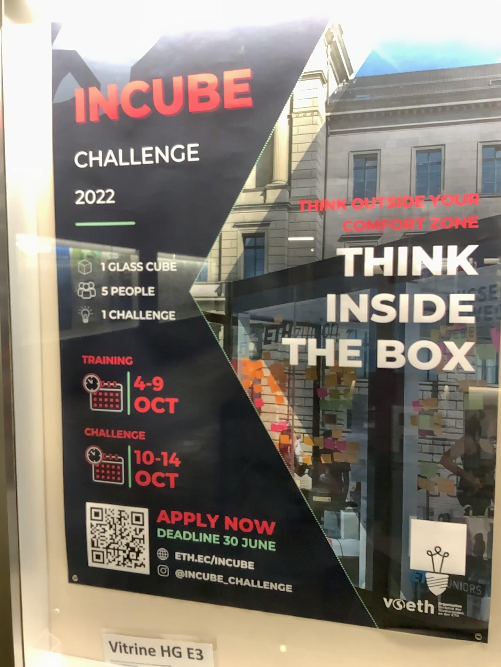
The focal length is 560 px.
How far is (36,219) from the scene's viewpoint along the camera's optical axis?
3.78 feet

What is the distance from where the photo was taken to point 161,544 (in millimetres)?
1144

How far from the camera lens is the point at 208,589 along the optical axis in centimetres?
112

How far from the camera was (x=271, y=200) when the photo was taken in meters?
1.02

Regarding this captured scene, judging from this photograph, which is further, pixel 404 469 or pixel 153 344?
pixel 153 344

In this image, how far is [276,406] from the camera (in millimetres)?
1055

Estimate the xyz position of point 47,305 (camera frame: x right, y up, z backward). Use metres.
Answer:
(-0.42, 0.04, -1.17)

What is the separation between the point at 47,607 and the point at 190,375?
622mm

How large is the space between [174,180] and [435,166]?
1.55 feet

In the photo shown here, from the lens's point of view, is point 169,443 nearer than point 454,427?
No

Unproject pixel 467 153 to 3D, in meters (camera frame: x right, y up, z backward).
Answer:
(0.36, 0.29, -0.94)

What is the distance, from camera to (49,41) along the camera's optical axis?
112 centimetres

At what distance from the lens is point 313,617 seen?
1.08 meters

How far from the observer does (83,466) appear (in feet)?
3.85

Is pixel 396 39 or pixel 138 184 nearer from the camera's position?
pixel 396 39

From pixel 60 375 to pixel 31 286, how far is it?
192 mm

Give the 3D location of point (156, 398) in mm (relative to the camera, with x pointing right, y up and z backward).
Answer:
(-185, -145, -1120)

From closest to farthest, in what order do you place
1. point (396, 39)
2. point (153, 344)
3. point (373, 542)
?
point (396, 39) → point (373, 542) → point (153, 344)

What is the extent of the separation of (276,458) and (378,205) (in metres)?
0.50

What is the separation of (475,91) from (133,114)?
62 cm

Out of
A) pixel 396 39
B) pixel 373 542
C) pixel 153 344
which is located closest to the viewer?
pixel 396 39

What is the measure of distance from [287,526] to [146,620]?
38 cm

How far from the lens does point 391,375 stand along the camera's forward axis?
100 cm
